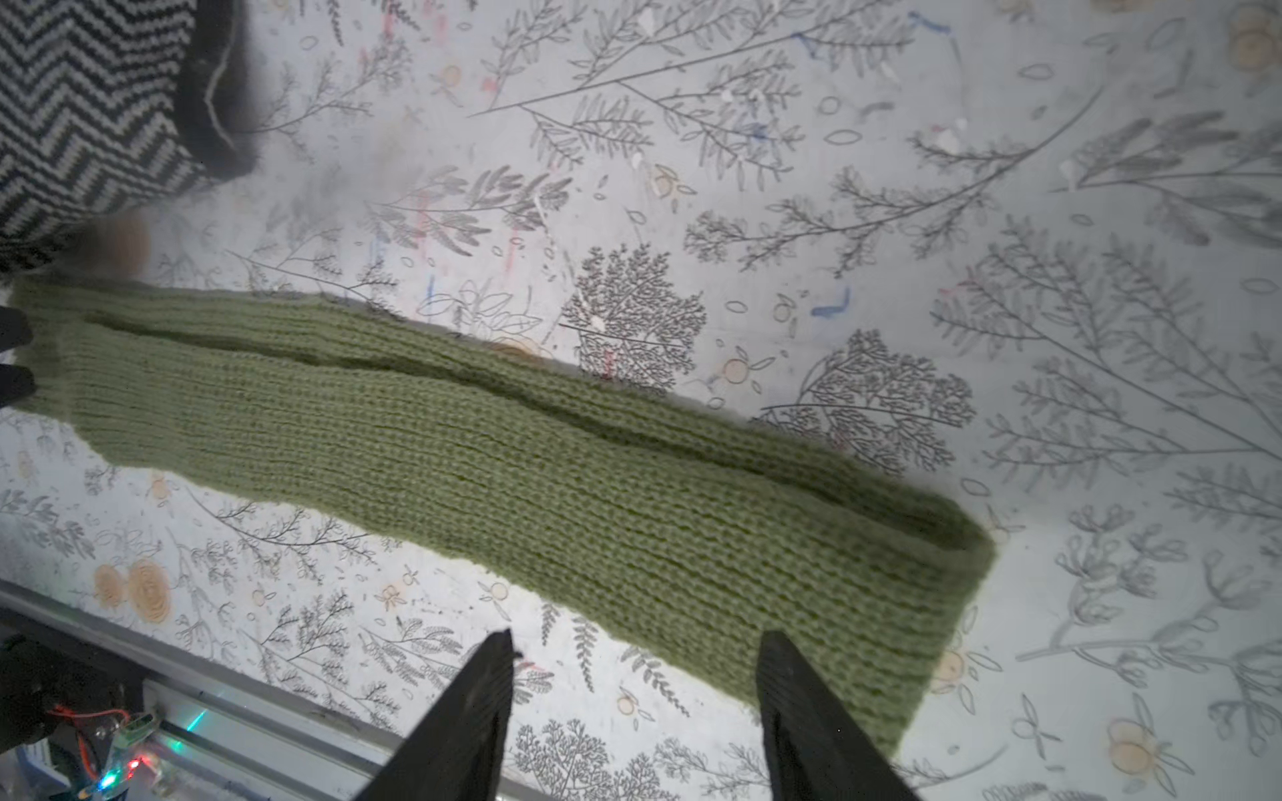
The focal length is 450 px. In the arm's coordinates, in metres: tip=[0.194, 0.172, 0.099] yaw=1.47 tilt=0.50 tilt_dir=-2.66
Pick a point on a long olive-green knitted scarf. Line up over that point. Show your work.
Long olive-green knitted scarf: pixel (701, 529)
Spot straight below the gripper: (696, 535)
Error right in the image: about 0.002 m
Error up in the image: about 0.002 m
Image right, in the arm's axes = (cos(yaw), sin(yaw)) = (cos(1.47), sin(1.47)) = (0.101, 0.995)
Image up, in the arm's axes = (-sin(yaw), cos(yaw)) = (-0.995, 0.101)
Move = error right * image right + error up * image up = 0.002 * (0.101, 0.995) + 0.002 * (-0.995, 0.101) = (-0.002, 0.002) m
Target = tip + move = (0.194, 0.172) + (-0.002, 0.002) = (0.192, 0.174) m
Distance to move = sqrt((-0.002)^2 + 0.002^2) = 0.003 m
Lined up before the move (within 0.02 m)? 0.003 < 0.02, so yes
